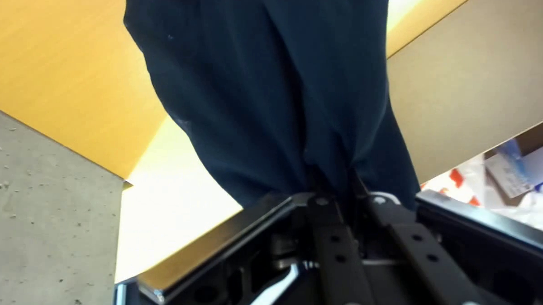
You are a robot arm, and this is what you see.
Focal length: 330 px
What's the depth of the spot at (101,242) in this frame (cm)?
62.6 cm
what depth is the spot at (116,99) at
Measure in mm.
575 mm
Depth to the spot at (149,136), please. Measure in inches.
26.4 in
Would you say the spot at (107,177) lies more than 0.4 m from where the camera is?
yes
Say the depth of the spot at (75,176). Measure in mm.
624 mm
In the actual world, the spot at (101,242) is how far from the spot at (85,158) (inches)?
6.8 in
